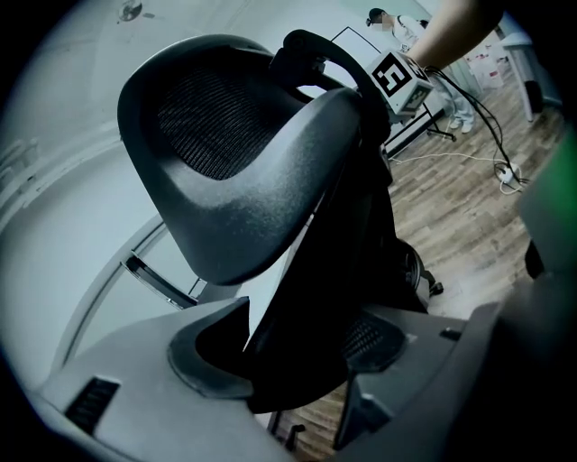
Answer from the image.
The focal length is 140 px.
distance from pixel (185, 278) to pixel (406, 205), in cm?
242.1
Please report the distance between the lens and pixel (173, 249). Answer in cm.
115.9
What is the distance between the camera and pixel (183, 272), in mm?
1130
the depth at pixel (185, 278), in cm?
111.8
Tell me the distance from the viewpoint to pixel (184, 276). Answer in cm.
112.1
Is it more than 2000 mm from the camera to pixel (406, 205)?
no
